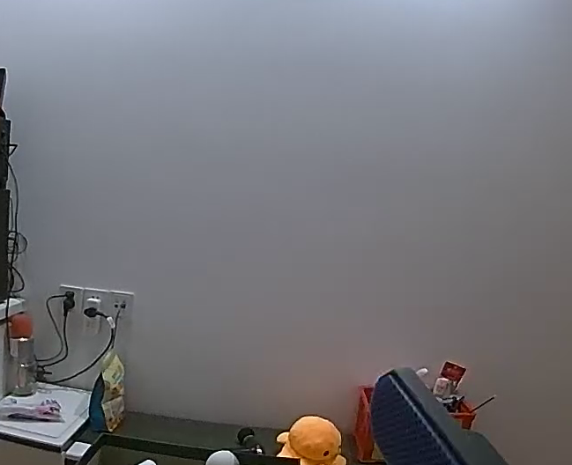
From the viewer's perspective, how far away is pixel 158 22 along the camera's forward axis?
1.601 m

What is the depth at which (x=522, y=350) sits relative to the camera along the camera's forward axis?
1661 millimetres

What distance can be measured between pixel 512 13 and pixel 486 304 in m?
0.943

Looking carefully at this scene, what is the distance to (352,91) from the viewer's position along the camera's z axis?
5.316 ft

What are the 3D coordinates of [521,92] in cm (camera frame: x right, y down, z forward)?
(79.7, -43.8, 163.2)

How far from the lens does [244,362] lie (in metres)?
1.643

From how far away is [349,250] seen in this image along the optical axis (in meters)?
1.636

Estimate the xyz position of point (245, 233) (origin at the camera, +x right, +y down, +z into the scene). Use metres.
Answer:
(-0.122, 0.004, 1.629)

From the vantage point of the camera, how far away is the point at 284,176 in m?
1.625

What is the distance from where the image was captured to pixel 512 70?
162.9 cm

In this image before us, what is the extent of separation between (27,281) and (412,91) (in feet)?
4.511

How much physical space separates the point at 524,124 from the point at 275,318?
1.017 metres

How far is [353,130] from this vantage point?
162.4cm

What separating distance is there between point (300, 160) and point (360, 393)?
73.9cm

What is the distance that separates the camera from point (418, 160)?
1.632m

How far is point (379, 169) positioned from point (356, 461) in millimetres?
847

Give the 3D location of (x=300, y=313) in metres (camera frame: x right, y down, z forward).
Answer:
(0.050, 0.245, 1.640)

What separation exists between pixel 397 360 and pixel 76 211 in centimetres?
111.6
